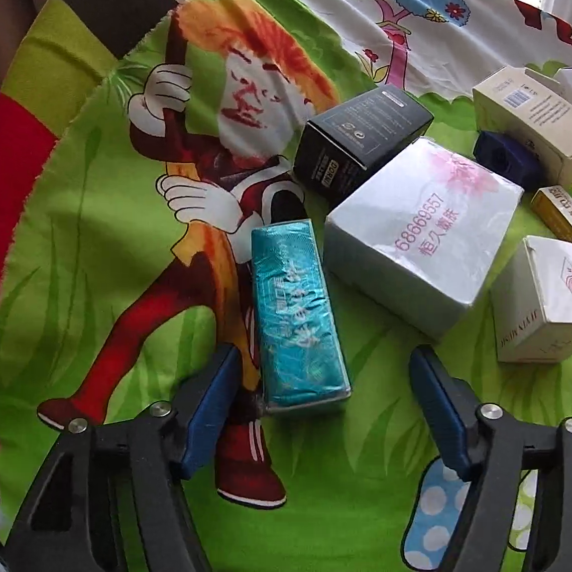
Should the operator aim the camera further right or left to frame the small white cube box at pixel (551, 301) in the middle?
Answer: Right.
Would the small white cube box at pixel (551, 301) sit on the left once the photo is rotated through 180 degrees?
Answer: Yes.
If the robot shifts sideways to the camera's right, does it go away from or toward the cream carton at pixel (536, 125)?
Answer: Toward.
